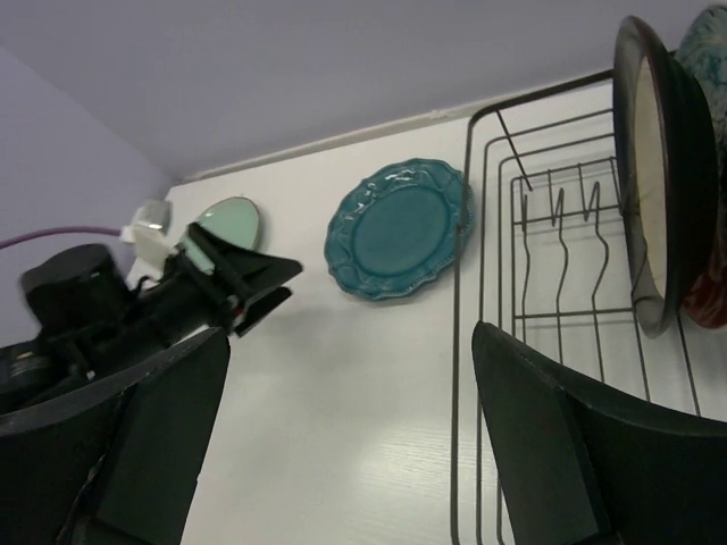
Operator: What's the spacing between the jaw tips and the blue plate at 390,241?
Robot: ~42.2cm
